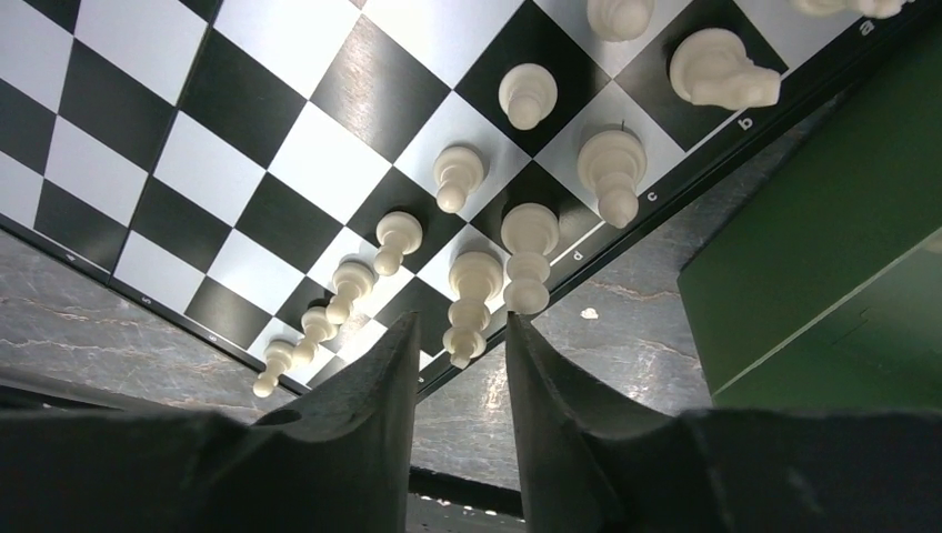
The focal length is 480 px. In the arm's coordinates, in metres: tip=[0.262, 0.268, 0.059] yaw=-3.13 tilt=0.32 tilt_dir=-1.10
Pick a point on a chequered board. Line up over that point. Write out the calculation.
Chequered board: pixel (223, 128)
Going straight down, the gripper lands at: (462, 324)
Gap right in the image ≈ -0.081 m
Gap up in the image ≈ 0.050 m
Image right, in the arm's axes = (cos(yaw), sin(yaw)) = (cos(-3.13), sin(-3.13)) = (-1.000, -0.012)
Image up, in the arm's axes = (-sin(yaw), cos(yaw)) = (0.012, -1.000)
Move = gap right * image right + gap up * image up = -0.081 * (-1.000, -0.012) + 0.050 * (0.012, -1.000) = (0.082, -0.049) m
Target = tip + move = (0.262, 0.268) + (0.082, -0.049) = (0.344, 0.219) m
Length of the move = sqrt(0.082^2 + (-0.049)^2) = 0.096 m
Lined up already (within 0.02 m)? 0.096 >= 0.02, so no
